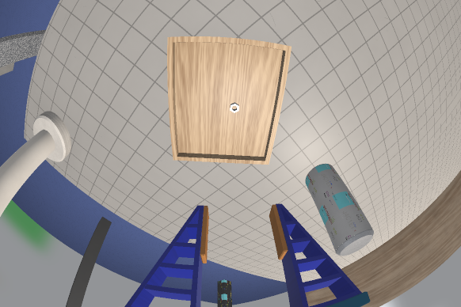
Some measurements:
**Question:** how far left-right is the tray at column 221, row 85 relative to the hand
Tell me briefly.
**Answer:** For the tray: 11 mm left.

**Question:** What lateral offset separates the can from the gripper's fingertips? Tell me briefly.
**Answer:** Around 126 mm right.

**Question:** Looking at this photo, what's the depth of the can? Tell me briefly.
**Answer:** About 184 mm.

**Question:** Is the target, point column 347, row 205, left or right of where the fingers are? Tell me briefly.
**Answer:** Right.

